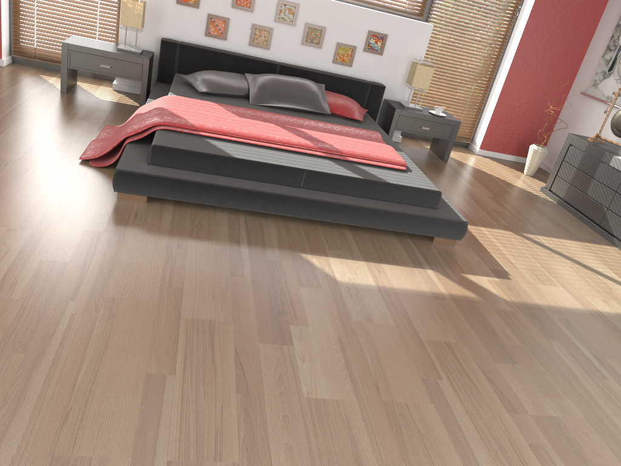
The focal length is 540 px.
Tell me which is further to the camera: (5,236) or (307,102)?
(307,102)

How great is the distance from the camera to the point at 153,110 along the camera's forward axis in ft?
11.9

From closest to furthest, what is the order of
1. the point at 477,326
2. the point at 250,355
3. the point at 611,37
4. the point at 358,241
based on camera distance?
the point at 250,355
the point at 477,326
the point at 358,241
the point at 611,37

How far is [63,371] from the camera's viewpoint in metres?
1.81

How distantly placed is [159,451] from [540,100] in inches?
222

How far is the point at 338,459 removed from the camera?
5.72 feet

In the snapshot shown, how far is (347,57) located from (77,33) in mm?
2567

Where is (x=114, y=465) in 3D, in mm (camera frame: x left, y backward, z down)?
(560, -1541, 665)

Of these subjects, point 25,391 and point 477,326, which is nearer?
point 25,391

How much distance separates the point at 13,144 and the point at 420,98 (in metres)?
4.05

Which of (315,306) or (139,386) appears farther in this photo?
(315,306)

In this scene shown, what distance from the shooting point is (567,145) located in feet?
16.5

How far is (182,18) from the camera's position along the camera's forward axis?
489 centimetres

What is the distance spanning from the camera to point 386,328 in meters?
2.49

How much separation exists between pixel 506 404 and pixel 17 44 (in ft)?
16.9

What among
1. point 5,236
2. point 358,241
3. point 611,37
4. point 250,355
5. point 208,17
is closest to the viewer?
point 250,355

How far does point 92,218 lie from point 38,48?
10.4 feet

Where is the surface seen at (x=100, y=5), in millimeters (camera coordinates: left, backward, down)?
(1964, -5041, -2135)

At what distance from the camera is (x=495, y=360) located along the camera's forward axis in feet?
8.06

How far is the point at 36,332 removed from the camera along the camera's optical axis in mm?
1950

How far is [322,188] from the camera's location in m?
3.36

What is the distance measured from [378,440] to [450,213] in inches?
79.1

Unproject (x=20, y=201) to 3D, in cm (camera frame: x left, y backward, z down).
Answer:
(149, -277, -16)
